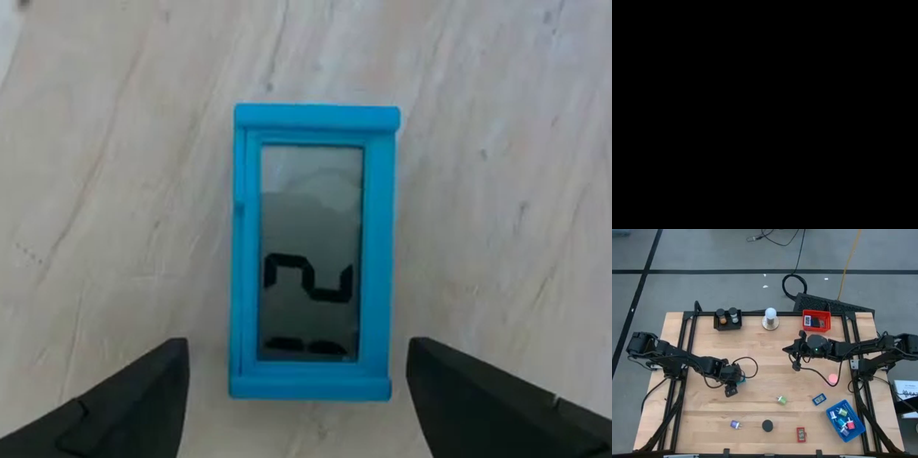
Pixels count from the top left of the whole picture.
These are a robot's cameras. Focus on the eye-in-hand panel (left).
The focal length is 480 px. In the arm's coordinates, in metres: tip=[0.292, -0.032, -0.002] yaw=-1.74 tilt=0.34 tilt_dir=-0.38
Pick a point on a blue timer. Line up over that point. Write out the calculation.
Blue timer: pixel (315, 251)
Going straight down, the gripper lands at: (295, 353)
Gap right in the image: about 0.002 m
Gap up in the image: about 0.023 m
Image right, in the arm's axes = (cos(yaw), sin(yaw)) = (cos(-1.74), sin(-1.74)) = (-0.168, -0.986)
Image up, in the arm's axes = (-sin(yaw), cos(yaw)) = (0.986, -0.168)
Move = gap right * image right + gap up * image up = 0.002 * (-0.168, -0.986) + 0.023 * (0.986, -0.168) = (0.022, -0.006) m
Goal = tip + move = (0.292, -0.032) + (0.022, -0.006) = (0.314, -0.038) m
Length of the move = sqrt(0.022^2 + (-0.006)^2) = 0.023 m
Already lined up (within 0.02 m)? 0.023 >= 0.02, so no
